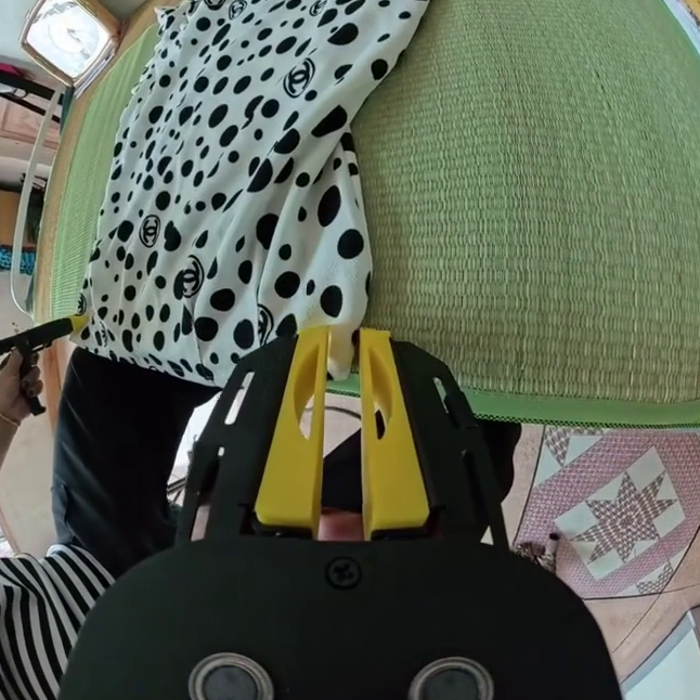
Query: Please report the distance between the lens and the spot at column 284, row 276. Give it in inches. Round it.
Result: 7 in
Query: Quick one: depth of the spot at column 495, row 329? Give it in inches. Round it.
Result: 6 in
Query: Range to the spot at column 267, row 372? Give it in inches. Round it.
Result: 4 in
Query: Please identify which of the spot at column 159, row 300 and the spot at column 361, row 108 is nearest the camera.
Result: The spot at column 361, row 108
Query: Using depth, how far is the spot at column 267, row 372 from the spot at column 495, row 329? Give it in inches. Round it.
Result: 5 in
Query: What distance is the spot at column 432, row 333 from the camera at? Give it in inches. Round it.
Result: 6 in
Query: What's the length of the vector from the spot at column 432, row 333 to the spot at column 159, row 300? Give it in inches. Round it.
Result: 10 in
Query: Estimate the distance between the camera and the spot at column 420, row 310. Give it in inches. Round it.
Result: 7 in
